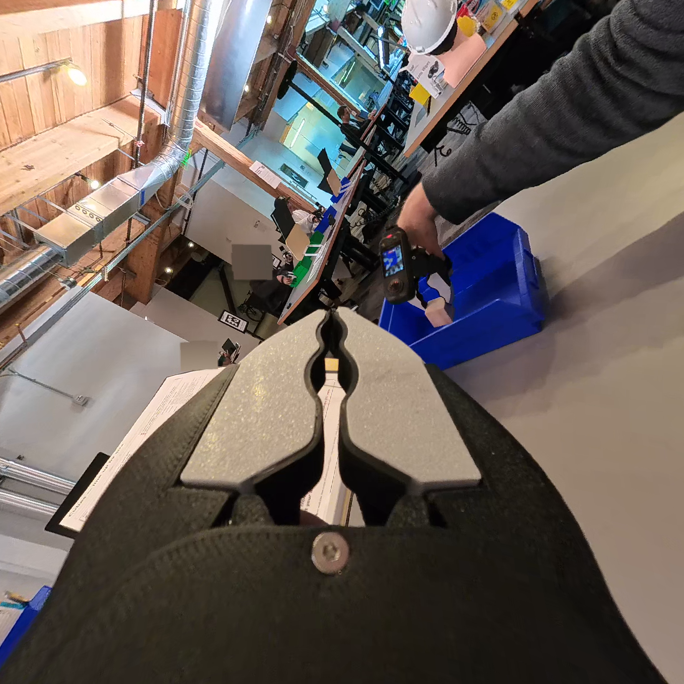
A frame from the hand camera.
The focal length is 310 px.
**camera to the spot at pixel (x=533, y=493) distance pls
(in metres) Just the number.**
0.063

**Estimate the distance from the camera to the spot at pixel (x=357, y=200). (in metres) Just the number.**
3.464

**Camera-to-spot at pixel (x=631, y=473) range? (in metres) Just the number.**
0.299

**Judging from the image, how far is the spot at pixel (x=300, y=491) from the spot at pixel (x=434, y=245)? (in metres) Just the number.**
0.504

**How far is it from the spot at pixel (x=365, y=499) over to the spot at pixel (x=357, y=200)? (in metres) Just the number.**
3.768

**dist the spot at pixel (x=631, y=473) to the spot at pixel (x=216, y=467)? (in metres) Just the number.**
0.389

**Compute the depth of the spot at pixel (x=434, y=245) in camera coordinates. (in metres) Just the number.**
0.509

